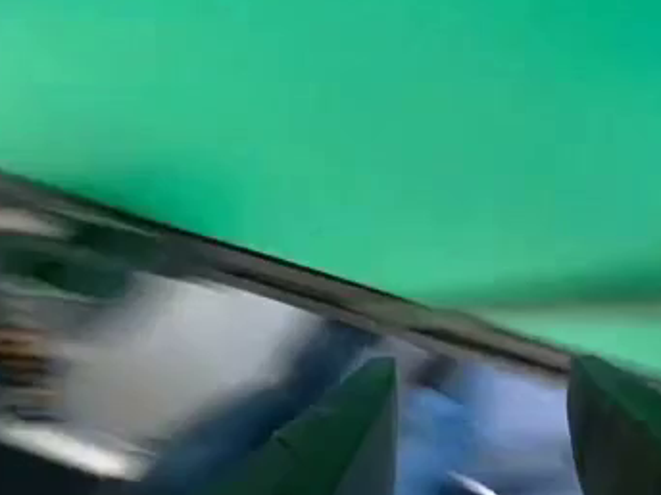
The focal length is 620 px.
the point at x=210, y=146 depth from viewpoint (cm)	26.8
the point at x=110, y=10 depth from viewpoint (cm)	23.9
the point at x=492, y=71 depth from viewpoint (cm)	19.9
